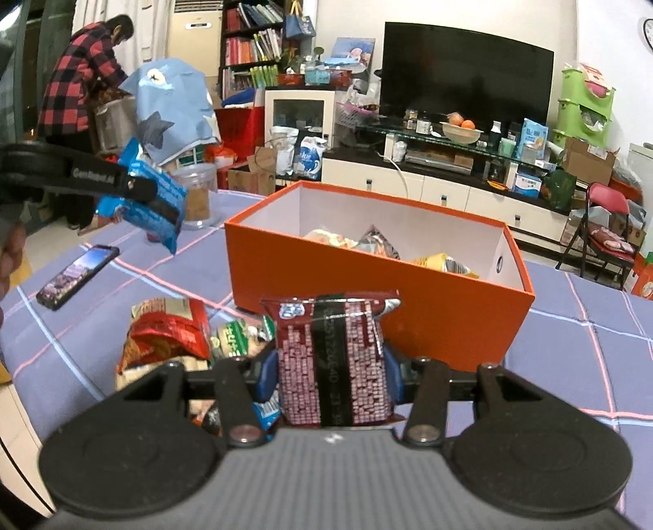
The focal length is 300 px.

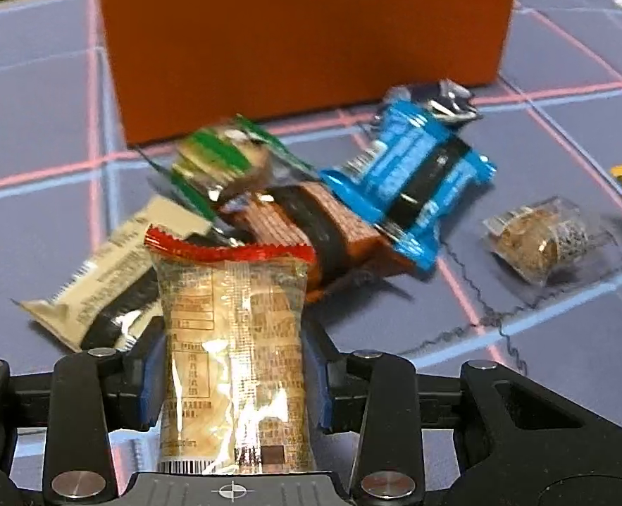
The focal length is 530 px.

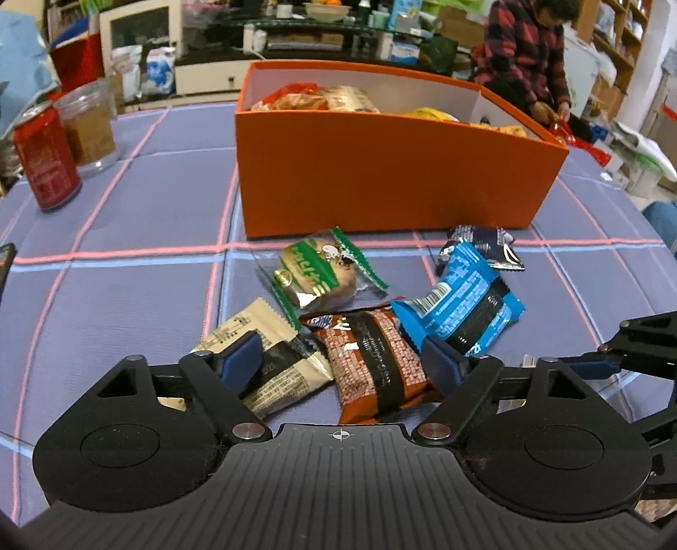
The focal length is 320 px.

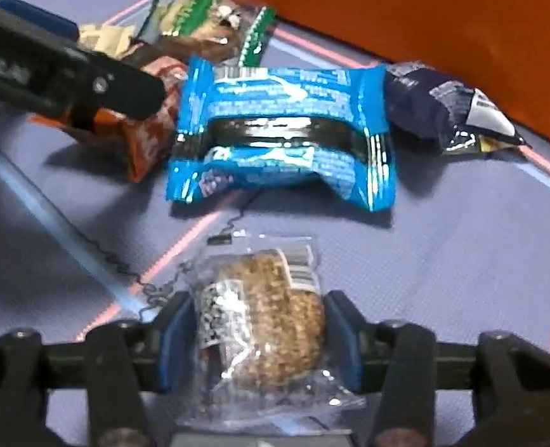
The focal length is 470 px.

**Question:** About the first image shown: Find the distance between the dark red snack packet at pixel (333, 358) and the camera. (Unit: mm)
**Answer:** 117 millimetres

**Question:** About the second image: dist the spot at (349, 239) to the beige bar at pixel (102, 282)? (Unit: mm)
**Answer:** 105 millimetres

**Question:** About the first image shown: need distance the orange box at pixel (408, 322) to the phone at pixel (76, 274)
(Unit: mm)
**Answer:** 472 millimetres

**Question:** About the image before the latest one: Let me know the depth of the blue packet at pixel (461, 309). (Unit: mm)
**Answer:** 182 millimetres

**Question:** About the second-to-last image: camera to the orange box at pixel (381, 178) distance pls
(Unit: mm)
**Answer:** 219 millimetres

